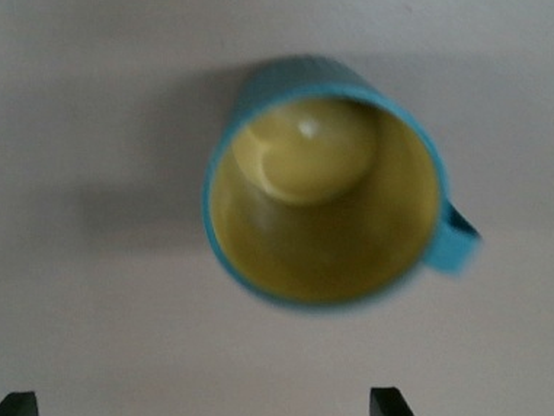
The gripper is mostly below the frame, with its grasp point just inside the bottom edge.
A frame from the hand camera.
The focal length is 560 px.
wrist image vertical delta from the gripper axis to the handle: Up: 3.5 cm.
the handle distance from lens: 21.8 cm.
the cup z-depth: 27.0 cm.
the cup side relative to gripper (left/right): Right.
